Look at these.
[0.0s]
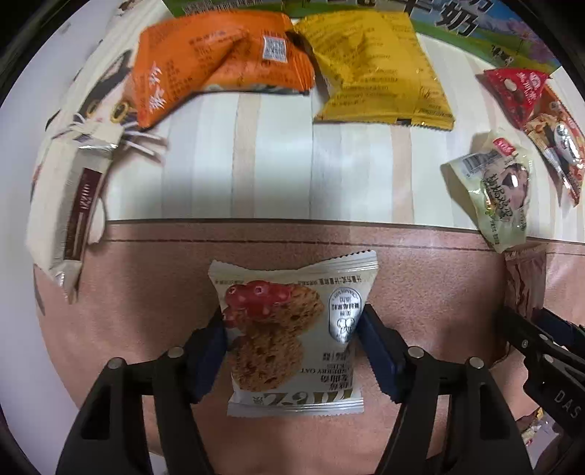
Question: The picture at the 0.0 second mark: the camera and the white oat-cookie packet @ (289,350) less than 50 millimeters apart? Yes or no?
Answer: no

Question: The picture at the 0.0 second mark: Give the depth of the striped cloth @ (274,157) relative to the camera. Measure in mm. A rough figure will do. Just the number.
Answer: 104

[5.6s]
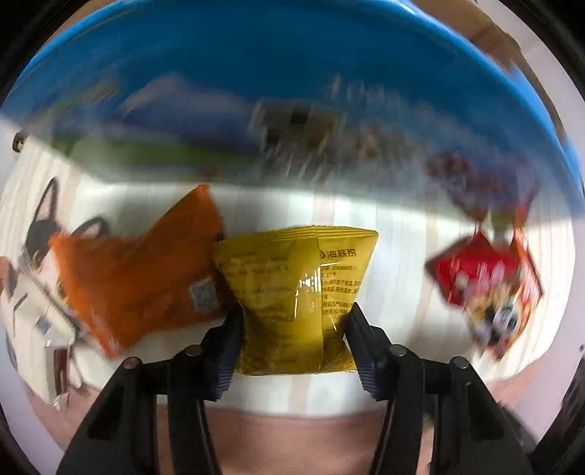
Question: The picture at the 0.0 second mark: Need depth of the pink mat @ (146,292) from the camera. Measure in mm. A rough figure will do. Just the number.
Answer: 109

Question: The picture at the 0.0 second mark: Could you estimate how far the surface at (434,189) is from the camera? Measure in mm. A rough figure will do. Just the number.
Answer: 105

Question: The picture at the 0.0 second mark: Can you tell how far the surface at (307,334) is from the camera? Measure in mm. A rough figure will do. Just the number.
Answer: 92

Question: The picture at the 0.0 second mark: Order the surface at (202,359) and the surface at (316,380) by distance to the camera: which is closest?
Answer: surface at (202,359)

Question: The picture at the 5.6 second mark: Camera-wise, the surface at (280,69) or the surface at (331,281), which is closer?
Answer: surface at (280,69)

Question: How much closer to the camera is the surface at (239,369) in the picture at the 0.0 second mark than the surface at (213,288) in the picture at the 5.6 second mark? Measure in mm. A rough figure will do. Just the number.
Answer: 21

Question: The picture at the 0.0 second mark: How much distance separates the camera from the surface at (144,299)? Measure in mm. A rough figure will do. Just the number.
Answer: 109

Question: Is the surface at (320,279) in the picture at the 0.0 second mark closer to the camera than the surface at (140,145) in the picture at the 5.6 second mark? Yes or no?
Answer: no

